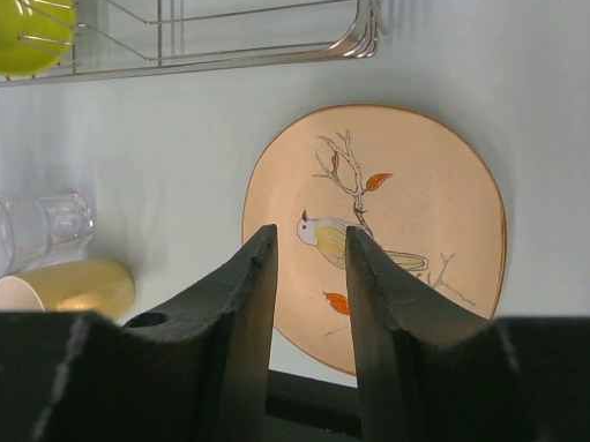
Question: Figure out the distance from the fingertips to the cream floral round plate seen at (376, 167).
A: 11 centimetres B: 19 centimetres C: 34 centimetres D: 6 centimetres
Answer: B

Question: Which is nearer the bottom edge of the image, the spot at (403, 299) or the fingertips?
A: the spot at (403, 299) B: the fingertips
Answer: A

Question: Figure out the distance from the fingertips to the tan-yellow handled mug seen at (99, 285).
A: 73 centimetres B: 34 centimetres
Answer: B

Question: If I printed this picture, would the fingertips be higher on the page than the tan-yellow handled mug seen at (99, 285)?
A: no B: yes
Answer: B

